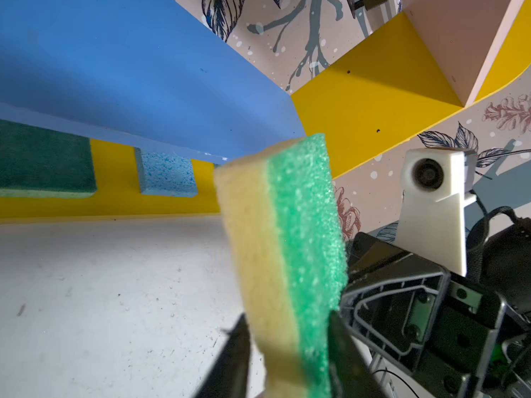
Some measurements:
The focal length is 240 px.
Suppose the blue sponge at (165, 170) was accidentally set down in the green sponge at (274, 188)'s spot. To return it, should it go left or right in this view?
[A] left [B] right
[A]
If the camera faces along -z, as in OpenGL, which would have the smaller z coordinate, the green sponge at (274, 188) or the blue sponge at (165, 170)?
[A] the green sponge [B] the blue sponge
[B]
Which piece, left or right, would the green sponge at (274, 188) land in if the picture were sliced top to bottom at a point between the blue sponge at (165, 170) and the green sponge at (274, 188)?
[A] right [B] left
[A]
